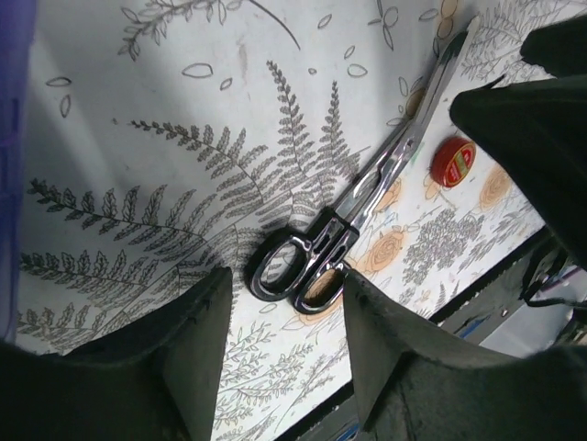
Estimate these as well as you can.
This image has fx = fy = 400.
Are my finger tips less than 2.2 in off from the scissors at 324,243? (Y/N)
Y
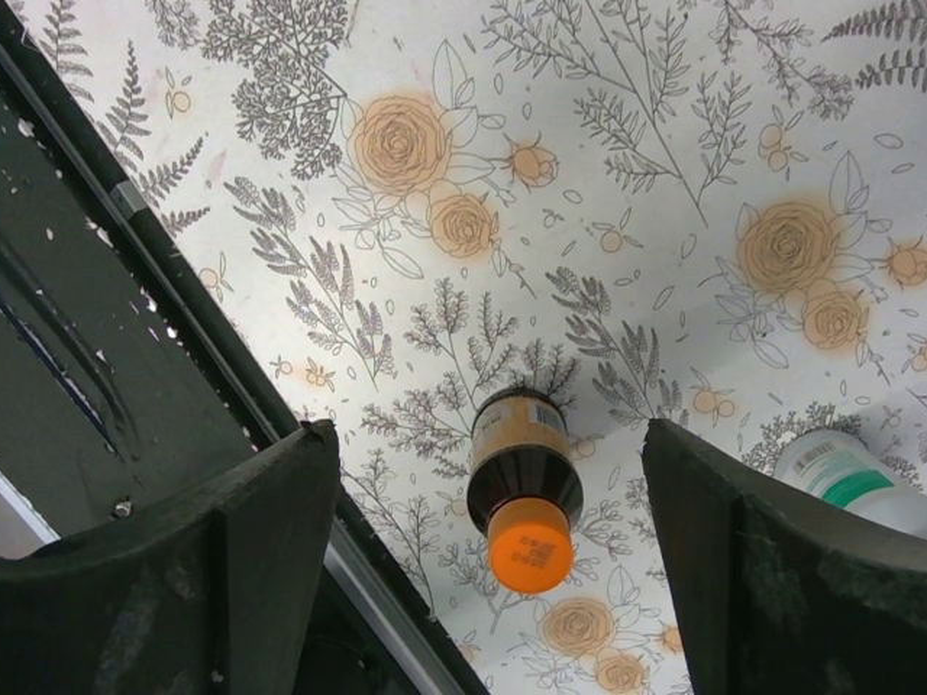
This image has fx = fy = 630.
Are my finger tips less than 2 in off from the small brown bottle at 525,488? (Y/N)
N
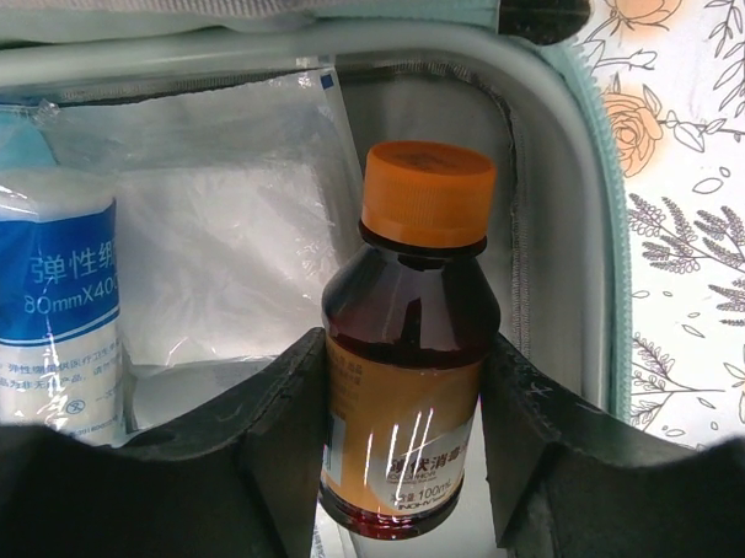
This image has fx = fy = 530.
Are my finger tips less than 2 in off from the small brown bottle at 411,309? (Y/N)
Y
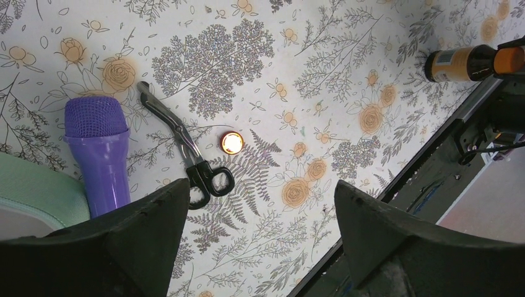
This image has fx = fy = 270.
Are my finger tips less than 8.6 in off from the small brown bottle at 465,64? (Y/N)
N
